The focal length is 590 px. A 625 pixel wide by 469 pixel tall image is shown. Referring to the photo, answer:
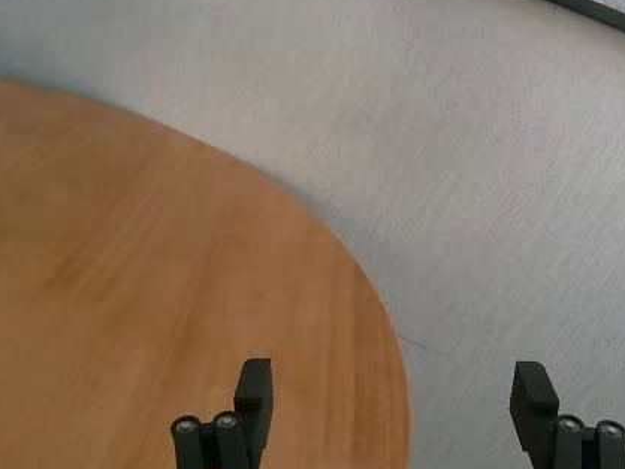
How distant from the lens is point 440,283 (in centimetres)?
58.0

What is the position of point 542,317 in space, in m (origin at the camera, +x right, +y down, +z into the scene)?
(0.223, 0.081, 0.560)

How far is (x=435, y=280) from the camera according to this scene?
1.902ft

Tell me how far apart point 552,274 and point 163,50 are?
427 millimetres

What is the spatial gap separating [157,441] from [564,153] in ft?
1.282

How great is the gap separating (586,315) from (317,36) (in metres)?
0.361

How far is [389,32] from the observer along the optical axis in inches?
19.62

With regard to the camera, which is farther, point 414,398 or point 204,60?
point 414,398

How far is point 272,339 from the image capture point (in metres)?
0.382

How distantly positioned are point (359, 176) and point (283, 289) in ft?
0.575

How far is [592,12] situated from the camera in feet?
1.379

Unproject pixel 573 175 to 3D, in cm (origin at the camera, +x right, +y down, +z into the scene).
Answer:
(22.7, -5.1, 49.6)

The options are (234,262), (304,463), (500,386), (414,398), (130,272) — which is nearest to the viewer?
(304,463)

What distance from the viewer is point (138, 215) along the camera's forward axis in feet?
1.499

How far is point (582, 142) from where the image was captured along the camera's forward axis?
1.584 feet

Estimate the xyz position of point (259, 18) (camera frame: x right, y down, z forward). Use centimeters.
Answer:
(-4.7, -19.5, 53.1)

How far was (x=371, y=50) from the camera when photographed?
0.510m

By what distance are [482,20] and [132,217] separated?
0.319m

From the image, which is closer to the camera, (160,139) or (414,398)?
(160,139)

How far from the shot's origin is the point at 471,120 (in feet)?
1.660

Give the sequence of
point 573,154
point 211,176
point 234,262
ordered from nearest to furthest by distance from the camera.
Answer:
1. point 234,262
2. point 573,154
3. point 211,176

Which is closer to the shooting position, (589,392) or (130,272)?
(130,272)

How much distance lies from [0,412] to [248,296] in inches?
6.60
